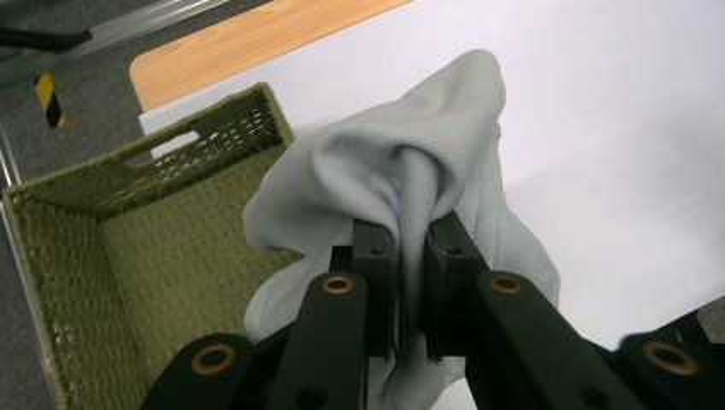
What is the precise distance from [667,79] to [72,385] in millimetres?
727

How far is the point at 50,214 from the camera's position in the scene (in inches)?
14.43

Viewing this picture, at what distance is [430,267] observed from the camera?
0.282 ft

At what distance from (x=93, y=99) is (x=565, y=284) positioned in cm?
136.9

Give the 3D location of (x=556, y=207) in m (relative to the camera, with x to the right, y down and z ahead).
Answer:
(0.233, 0.003, 0.444)

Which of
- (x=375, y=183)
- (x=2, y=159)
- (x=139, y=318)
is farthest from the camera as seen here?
(x=2, y=159)

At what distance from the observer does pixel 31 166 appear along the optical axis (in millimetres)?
1124

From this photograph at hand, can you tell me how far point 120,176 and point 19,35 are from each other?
106.0 centimetres

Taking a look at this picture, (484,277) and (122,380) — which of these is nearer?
(484,277)

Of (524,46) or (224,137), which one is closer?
(224,137)

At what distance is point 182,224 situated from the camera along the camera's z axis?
43.6 cm

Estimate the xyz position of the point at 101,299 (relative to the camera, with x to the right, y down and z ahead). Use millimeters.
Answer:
(-276, 100, 389)

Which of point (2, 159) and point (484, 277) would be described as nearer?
point (484, 277)

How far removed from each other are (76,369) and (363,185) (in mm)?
368

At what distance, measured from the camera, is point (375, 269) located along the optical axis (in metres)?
0.08

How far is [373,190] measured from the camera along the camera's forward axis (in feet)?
0.31

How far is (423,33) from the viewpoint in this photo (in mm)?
484

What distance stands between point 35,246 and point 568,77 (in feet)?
2.00

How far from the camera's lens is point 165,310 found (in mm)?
420

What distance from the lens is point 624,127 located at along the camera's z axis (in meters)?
0.46

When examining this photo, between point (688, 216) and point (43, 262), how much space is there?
0.69 m

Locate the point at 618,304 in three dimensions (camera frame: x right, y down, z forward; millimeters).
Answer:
(293, 115, 423)

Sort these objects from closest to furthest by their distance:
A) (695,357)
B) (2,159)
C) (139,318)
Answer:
(695,357) → (139,318) → (2,159)
